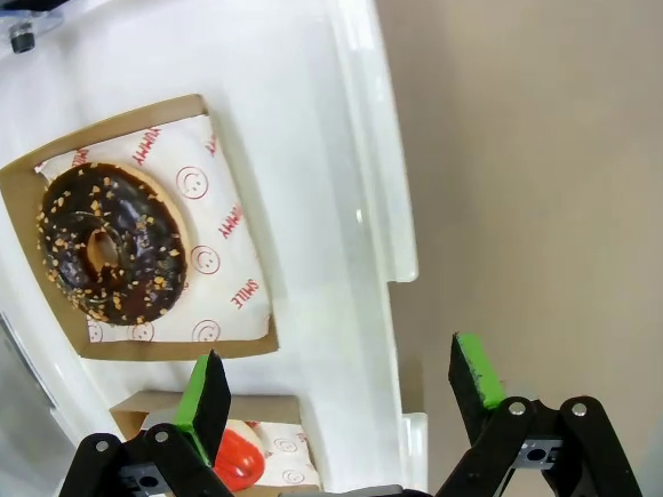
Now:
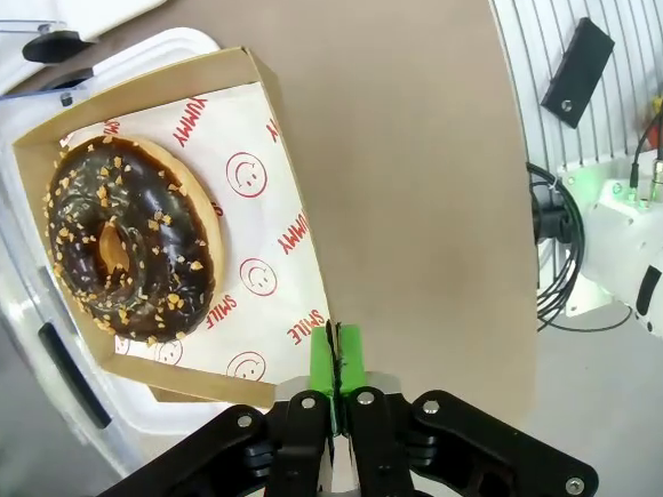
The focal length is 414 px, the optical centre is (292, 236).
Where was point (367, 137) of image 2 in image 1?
[605, 177]
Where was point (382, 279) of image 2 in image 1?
[561, 371]
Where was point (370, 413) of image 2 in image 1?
on the gripper
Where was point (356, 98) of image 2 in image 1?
[604, 114]
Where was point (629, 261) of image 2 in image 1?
out of view
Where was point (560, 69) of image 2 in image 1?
out of view
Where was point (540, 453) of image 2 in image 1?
on the gripper
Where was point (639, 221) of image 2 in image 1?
out of view
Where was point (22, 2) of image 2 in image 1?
out of view
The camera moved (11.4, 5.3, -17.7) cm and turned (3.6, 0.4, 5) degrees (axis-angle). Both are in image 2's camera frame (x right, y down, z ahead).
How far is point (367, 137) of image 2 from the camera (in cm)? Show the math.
In image 1: (605, 177)
Lens distortion: too large to triangulate
Estimated depth ≈ 38.0 cm
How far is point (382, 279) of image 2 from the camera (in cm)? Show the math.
In image 1: (561, 371)
Lens distortion: too large to triangulate
Estimated depth ≈ 42.6 cm
